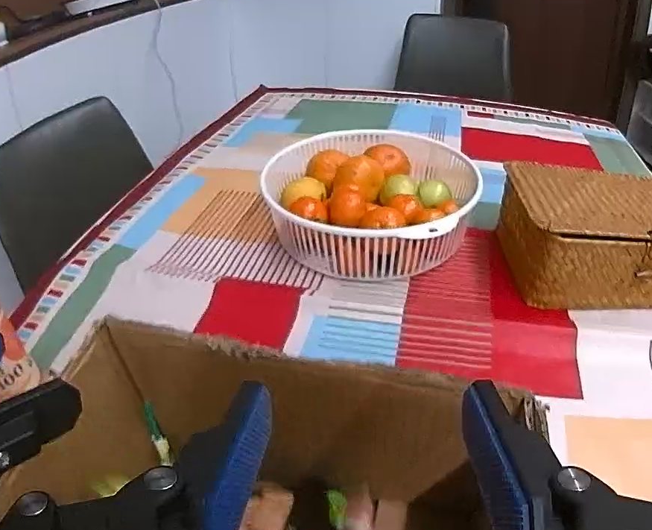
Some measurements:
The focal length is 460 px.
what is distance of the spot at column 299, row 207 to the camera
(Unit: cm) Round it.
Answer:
It's roughly 49 cm from the lens.
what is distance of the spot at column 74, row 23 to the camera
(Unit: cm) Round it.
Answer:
It's roughly 104 cm from the lens.
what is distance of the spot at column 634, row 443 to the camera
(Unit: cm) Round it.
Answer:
It's roughly 30 cm from the lens.
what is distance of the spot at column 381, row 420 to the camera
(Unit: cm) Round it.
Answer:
It's roughly 22 cm from the lens.
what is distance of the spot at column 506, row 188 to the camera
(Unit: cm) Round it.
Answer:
It's roughly 50 cm from the lens.
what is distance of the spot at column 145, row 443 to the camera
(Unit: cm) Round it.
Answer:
It's roughly 28 cm from the lens.
